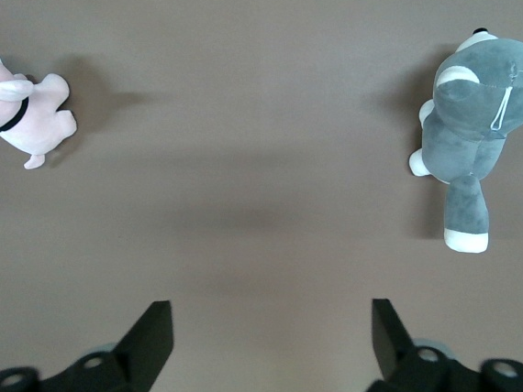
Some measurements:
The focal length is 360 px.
| the toy at (496, 81) lateral position vs fingertips | right by 21.7 centimeters |
| the toy at (496, 81) forward offset from the fingertips along the gripper's pointing direction | 20.9 centimeters |
| the toy at (496, 81) offset above or below gripper aim (wrist camera) | up by 13.5 centimeters |
